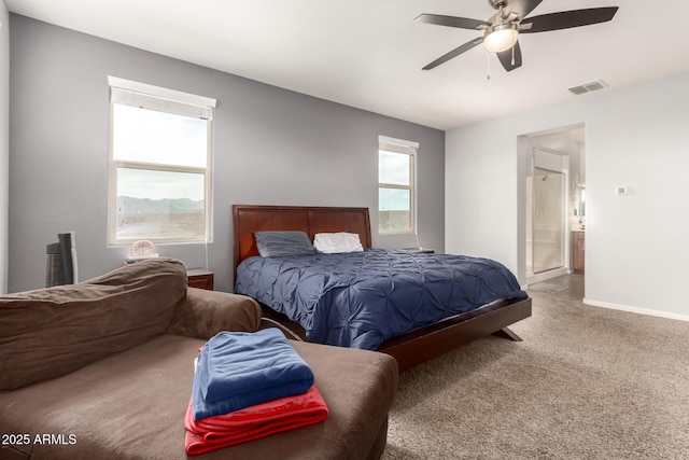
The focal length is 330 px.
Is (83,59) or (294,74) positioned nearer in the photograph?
(83,59)

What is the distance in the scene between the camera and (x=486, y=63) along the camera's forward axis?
11.2 ft

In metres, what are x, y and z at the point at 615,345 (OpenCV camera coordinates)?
(2.39, 1.02, 2.91)

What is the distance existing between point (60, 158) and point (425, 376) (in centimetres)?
345

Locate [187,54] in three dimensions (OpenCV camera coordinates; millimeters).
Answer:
(-1560, -1747, 3287)

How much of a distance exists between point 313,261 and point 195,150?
180 cm

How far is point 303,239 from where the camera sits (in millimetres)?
3928

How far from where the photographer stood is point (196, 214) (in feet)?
11.8

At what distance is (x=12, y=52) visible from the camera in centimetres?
264

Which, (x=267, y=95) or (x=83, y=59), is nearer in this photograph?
(x=83, y=59)

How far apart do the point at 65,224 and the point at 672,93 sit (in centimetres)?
635

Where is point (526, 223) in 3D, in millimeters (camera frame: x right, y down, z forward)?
(3137, -111, 5676)

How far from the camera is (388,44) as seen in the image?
307 centimetres

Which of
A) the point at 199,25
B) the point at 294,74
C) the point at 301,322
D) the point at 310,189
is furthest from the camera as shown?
the point at 310,189

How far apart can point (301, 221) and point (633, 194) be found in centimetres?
405

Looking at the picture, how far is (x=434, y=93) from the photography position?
425 cm

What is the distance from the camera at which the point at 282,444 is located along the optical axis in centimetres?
85

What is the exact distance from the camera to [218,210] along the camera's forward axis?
144 inches

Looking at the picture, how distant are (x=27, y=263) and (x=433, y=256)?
11.8 ft

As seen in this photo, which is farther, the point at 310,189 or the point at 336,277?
the point at 310,189

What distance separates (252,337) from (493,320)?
2058 mm

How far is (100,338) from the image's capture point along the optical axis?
1.33 m

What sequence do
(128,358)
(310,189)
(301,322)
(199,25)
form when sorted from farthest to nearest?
1. (310,189)
2. (199,25)
3. (301,322)
4. (128,358)
